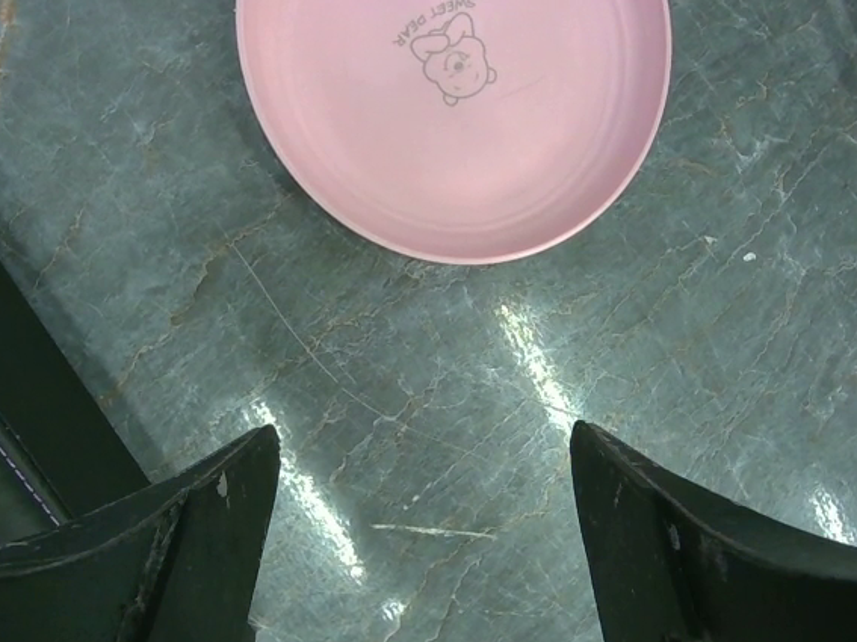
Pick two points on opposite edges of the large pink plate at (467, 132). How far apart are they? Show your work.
Physical span ≈ 18.1 cm
Edge pixels: (265, 131), (655, 131)
Span in pixels = 655 - 265 = 390 px
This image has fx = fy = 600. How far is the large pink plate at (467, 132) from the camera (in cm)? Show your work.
Distance from the camera = focal length * physical span / span in pixels = 600 * 18.1 / 390 = 27.8 cm
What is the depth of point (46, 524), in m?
0.206
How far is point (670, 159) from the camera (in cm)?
31.6
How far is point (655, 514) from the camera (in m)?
0.092
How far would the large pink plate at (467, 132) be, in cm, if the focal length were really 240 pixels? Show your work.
Distance from the camera = focal length * physical span / span in pixels = 240 * 18.1 / 390 = 11.1 cm
